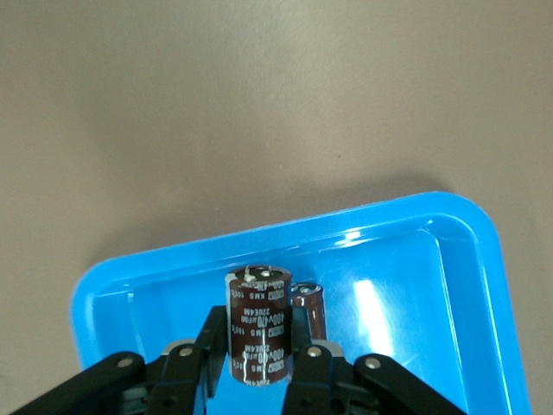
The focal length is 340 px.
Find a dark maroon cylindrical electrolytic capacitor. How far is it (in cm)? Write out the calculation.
Location: (257, 289)
Endpoints: (258, 265), (258, 385)
Apparent size = 385 - 265 = 120 px
Physical size ≈ 5.1 cm
Depth = focal length · physical size / apparent size = 340 · 5.1 / 120 = 14.4 cm
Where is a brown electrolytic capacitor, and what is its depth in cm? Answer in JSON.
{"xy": [306, 293], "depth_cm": 20.4}
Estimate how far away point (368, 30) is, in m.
0.217
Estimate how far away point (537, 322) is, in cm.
22.2
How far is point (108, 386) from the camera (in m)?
0.098
